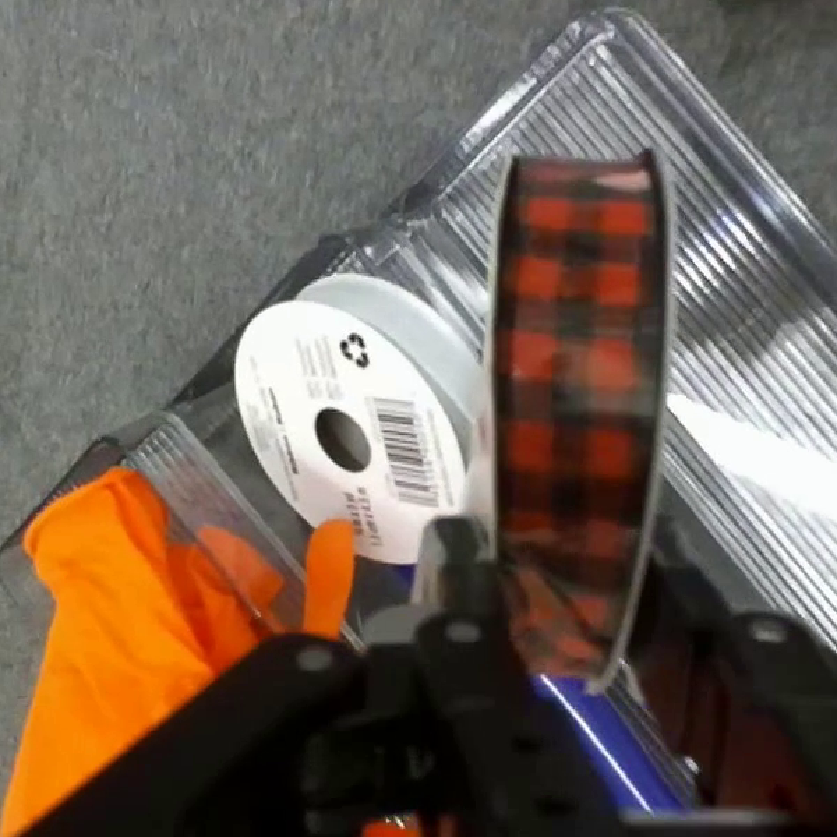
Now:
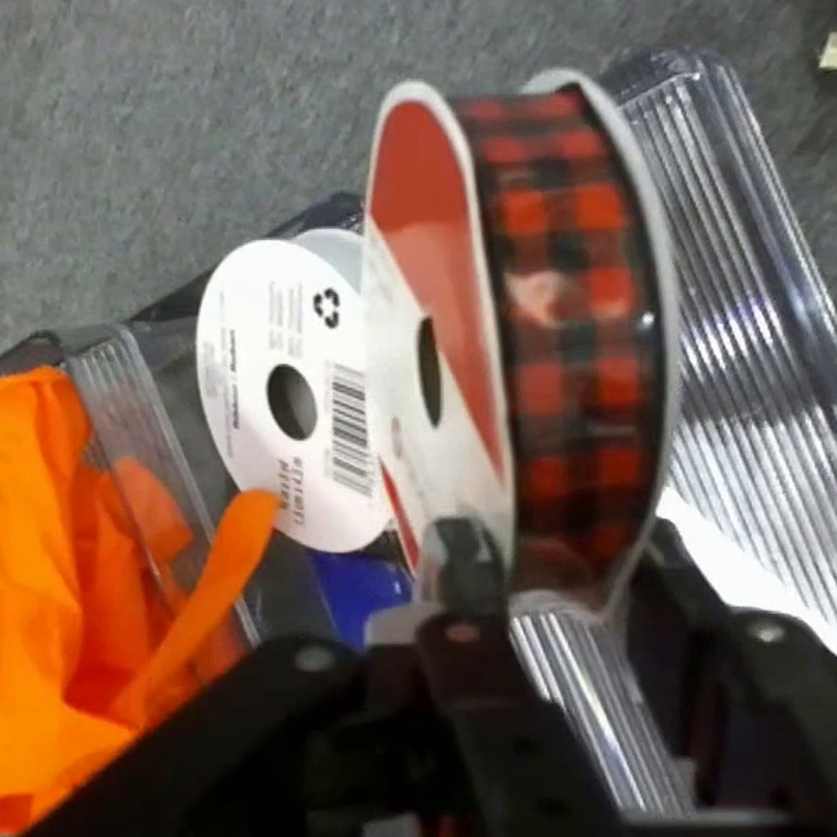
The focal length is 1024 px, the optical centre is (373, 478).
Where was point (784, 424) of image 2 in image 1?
[790, 322]
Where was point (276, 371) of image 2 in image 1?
[321, 416]
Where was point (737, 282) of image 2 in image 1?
[705, 205]
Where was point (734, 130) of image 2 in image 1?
[659, 71]
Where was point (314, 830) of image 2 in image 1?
on the gripper
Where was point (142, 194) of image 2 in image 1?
[144, 288]
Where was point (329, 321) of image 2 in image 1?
[360, 362]
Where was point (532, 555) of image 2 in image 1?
moved
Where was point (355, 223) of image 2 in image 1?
[346, 260]
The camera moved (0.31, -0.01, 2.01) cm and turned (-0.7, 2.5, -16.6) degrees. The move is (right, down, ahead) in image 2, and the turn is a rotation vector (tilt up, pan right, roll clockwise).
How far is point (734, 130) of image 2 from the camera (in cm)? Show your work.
In image 1: (659, 71)
Lens distortion: small
Corrected for the turn = (659, 71) rotated by (0.7, -2.5, 16.6) degrees = (718, 154)
Parallax in y = 154 - 130 = 24 px
Pixels from centre = 154 - 478 = -324 px
Depth = (focal length * move down - pixels from centre * move ahead) / parallax = (1024 * (-0.01) - (-324) * 2.01) / 24 = (-10.24 - (-651.24)) / 24 = 641 / 24 = 26.7 cm
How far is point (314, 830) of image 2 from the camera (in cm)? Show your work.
In image 1: it moves with the camera, so can't triangulate
Estimated depth ~ 12.1 cm
